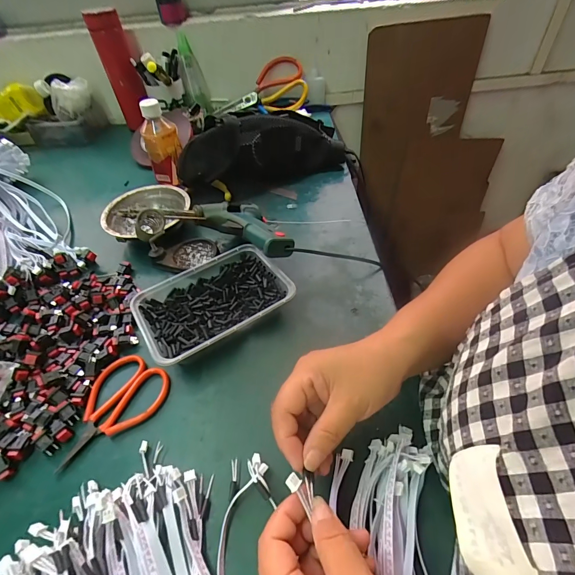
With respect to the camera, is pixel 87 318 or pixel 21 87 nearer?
pixel 87 318

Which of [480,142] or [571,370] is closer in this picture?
[571,370]

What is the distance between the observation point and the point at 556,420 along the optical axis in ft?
0.53

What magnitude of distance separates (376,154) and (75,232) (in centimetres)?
65.0

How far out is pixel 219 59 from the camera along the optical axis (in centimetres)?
74.5

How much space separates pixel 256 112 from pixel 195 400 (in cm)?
61.8

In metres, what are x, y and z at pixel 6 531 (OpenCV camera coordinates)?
(-0.223, 0.194, 0.267)

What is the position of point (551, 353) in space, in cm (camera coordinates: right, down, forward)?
(13.8, 3.4, 17.5)

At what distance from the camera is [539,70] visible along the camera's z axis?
672 mm

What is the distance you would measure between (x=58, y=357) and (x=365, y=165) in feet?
2.37

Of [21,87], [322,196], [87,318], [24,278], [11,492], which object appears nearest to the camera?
[11,492]

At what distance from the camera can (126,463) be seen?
0.30m

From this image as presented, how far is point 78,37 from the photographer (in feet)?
2.17

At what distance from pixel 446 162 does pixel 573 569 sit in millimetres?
857

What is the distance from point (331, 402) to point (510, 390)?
0.11 metres

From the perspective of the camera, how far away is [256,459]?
0.927 feet

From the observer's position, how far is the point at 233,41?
0.68 meters

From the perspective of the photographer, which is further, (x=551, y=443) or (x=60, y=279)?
(x=60, y=279)

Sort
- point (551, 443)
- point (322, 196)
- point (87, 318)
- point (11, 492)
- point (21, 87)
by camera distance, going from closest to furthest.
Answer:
point (551, 443), point (11, 492), point (87, 318), point (322, 196), point (21, 87)

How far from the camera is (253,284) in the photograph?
409 millimetres

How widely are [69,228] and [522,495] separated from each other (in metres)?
0.64

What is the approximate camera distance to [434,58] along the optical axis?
65.9cm

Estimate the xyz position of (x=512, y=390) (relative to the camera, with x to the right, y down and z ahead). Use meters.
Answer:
(0.121, 0.056, 0.181)
